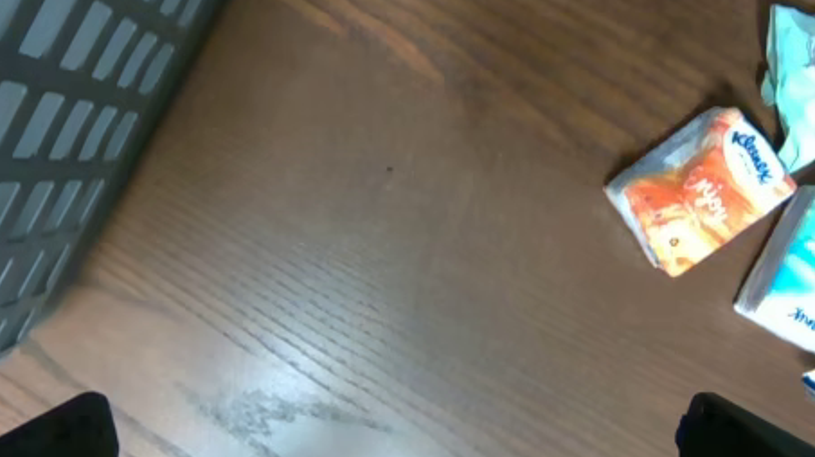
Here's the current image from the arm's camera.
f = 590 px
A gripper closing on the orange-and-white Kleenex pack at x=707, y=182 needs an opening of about 0.075 m.
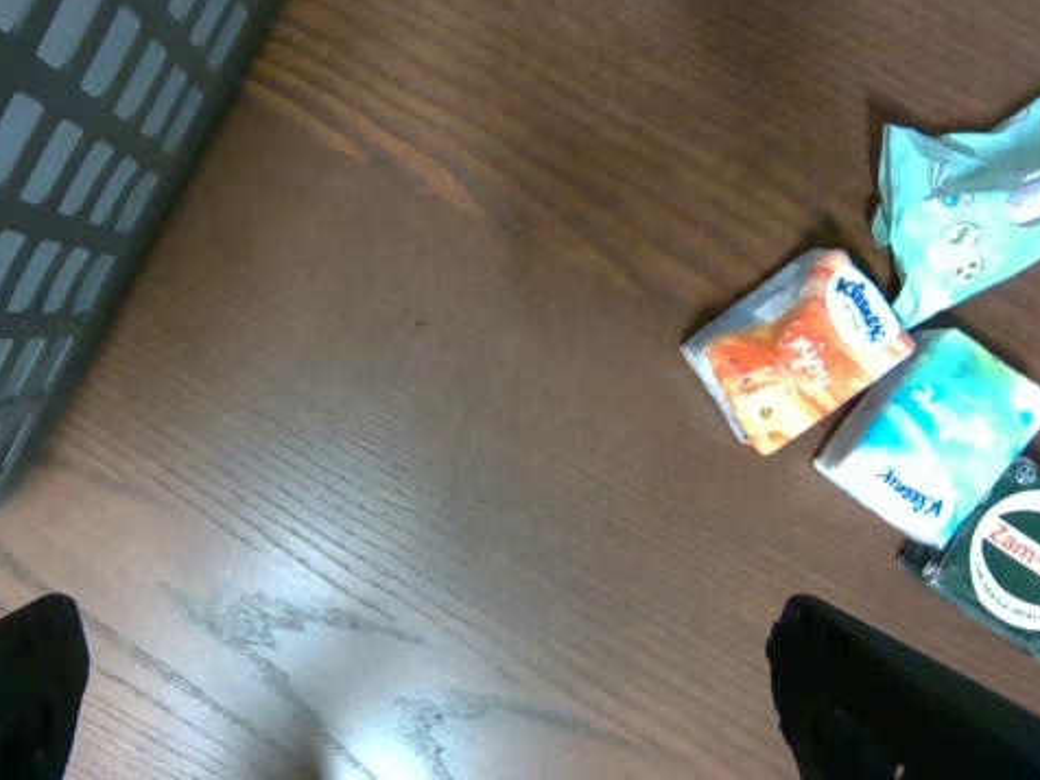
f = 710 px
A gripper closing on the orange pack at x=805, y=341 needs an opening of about 0.075 m.
